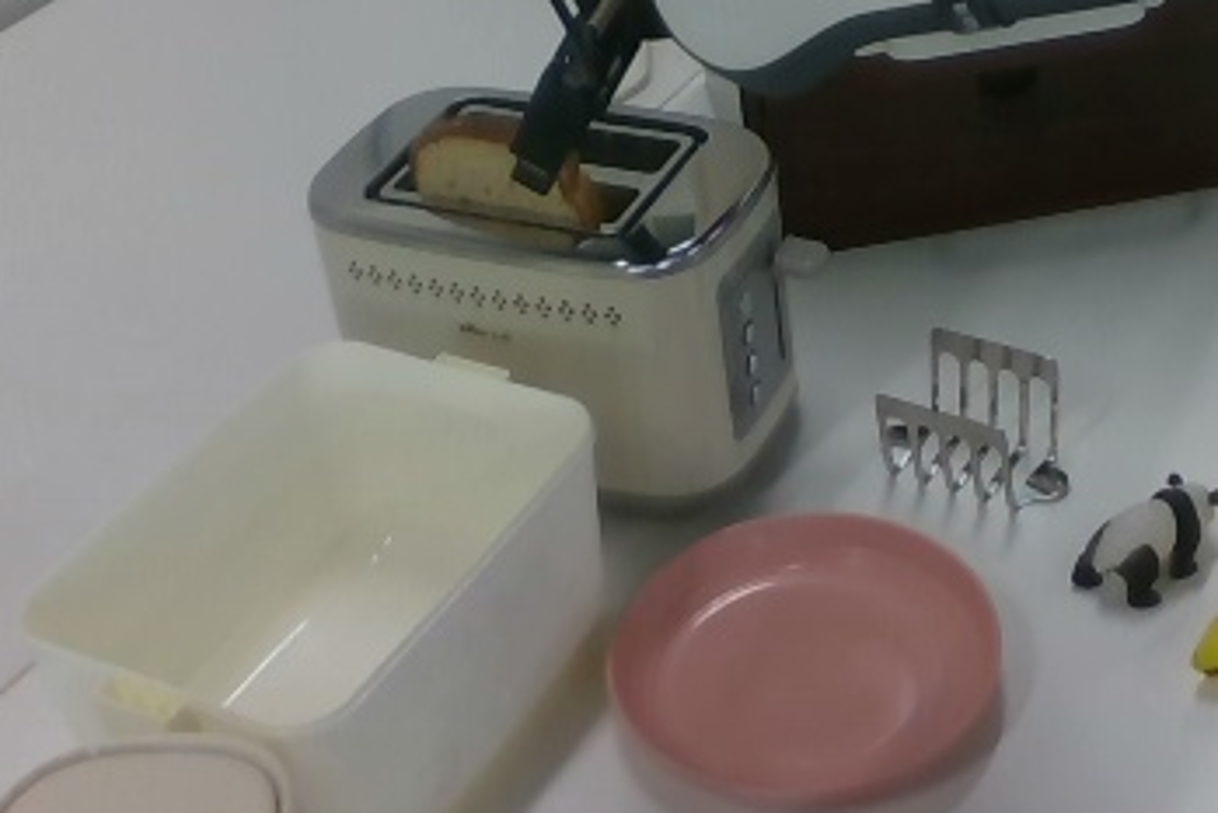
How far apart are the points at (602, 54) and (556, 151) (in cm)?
5.1
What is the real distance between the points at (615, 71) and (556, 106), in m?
0.046
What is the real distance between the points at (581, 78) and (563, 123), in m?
0.024
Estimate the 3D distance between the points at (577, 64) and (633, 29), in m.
0.032
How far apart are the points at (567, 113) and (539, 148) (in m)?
0.033
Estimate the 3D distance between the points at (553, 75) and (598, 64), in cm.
3.0
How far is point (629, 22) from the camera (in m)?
0.992
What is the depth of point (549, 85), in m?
0.992
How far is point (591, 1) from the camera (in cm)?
99.2
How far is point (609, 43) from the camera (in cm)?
100.5
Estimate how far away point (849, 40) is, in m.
0.797
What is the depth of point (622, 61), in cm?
103.2
